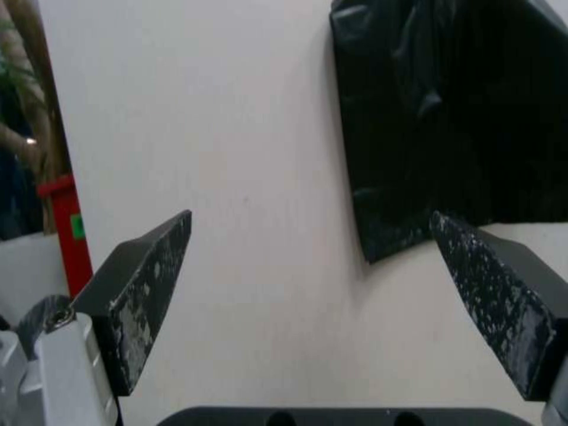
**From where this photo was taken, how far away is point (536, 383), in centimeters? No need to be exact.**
Depth: 8 centimeters.

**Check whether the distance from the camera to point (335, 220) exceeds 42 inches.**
No.

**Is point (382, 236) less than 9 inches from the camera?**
No.

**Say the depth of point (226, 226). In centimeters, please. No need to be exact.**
Somewhere near 48 centimeters.

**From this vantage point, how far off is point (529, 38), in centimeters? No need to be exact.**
I'd estimate 36 centimeters.

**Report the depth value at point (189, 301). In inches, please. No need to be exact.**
Its depth is about 19 inches.

